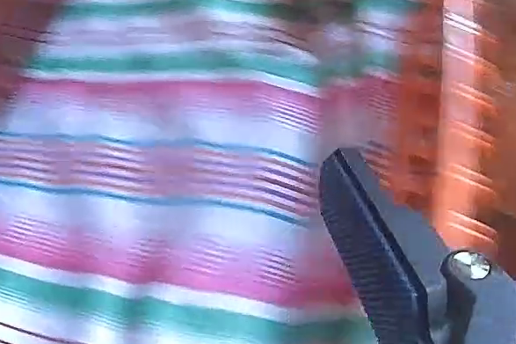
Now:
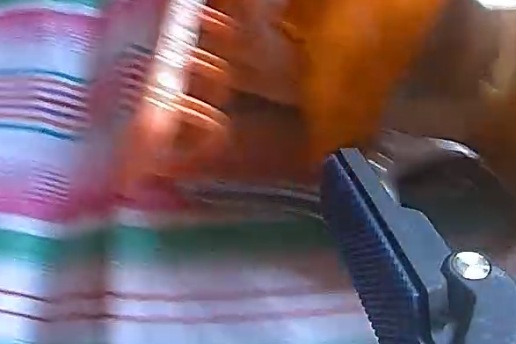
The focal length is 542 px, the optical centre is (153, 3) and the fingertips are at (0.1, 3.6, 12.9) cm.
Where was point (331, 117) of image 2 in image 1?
out of view
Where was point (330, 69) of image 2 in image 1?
out of view
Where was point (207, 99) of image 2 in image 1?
[475, 215]
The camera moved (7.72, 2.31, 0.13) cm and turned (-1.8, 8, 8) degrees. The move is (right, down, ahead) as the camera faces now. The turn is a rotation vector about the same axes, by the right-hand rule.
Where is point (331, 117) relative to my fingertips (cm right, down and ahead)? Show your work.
In image 1: out of view, so can't triangulate
Depth by eye ≈ 14.8 cm
Right of the camera ≈ 5.1 cm
Down from the camera ≈ 3.3 cm
Offset = (right, down, depth) - fingertips = (5.1, 3.3, 14.8) - (0.1, 3.6, 12.9) = (5.0, -0.3, 1.9) cm
Between the fingers? no
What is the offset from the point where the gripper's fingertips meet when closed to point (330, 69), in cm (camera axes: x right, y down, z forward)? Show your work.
In image 1: out of view, so can't triangulate
Depth by eye ≈ 14.4 cm
Right of the camera ≈ 4.9 cm
Down from the camera ≈ 1.8 cm
Offset = (right, down, depth) - fingertips = (4.9, 1.8, 14.4) - (0.1, 3.6, 12.9) = (4.8, -1.8, 1.5) cm
Between the fingers? no
